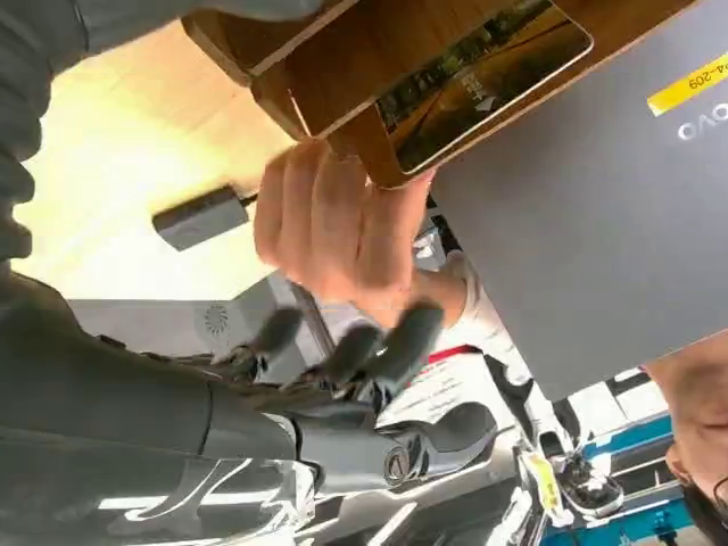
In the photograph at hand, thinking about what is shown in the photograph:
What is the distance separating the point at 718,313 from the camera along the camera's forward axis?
29.9 centimetres

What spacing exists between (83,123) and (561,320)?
318 millimetres

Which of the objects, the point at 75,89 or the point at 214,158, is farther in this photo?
the point at 214,158

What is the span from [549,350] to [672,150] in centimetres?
14.7

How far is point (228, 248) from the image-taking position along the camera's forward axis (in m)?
0.505

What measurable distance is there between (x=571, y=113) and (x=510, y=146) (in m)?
0.042

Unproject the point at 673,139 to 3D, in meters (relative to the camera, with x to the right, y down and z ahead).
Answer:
(0.189, -0.082, 0.297)

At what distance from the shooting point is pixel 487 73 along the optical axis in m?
0.134

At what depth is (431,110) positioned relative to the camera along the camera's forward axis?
5.50 inches

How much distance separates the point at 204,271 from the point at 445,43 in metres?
0.437

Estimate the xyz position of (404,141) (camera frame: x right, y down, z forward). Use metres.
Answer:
(0.012, -0.037, 0.140)

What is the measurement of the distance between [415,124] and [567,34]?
0.145ft

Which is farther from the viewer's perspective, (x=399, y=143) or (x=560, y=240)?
(x=560, y=240)

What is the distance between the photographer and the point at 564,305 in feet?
1.075

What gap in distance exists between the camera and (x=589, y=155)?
0.314 m

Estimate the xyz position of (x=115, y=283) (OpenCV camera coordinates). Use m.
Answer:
(-0.233, 0.010, 0.462)

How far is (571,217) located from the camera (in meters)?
0.321

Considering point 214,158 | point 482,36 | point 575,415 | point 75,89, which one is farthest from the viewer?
point 575,415

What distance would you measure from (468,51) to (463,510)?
5898mm

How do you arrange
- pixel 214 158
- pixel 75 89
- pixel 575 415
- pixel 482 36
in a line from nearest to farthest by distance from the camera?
1. pixel 482 36
2. pixel 75 89
3. pixel 214 158
4. pixel 575 415

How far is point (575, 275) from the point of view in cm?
32.4

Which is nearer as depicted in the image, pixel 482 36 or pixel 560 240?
pixel 482 36

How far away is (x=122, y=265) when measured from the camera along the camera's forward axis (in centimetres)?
43.9
